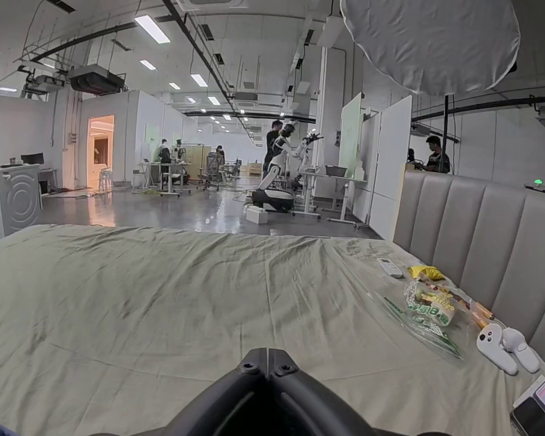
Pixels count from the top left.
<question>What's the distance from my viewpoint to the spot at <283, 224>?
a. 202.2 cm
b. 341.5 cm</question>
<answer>b. 341.5 cm</answer>
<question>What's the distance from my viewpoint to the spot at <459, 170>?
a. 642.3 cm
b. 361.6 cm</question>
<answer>a. 642.3 cm</answer>
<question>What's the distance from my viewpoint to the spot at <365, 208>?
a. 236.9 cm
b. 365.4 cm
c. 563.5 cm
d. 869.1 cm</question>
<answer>b. 365.4 cm</answer>
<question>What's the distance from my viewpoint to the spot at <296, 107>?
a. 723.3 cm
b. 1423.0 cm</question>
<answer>a. 723.3 cm</answer>
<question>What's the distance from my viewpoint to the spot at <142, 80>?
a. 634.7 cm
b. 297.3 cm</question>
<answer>a. 634.7 cm</answer>
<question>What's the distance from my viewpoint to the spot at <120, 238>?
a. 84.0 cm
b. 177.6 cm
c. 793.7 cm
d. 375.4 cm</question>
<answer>a. 84.0 cm</answer>
